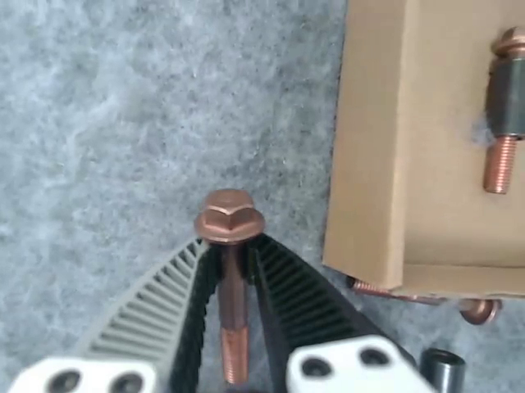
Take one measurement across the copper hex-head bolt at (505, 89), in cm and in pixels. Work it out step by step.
Actual span ~ 7.8 cm
Edge pixels: (502, 193), (508, 30)
Apparent span = sqrt((508 - 502)**2 + (193 - 30)**2) = 163 px
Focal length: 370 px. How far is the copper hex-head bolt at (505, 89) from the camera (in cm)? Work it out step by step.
Depth = focal length * actual span / apparent span = 370 * 7.8 / 163 = 17.7 cm
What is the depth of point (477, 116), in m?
0.18
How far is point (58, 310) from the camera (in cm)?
12.7
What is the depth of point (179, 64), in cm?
14.2
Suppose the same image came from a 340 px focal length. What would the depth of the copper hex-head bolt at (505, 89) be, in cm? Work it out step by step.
Depth = focal length * actual span / apparent span = 340 * 7.8 / 163 = 16.3 cm
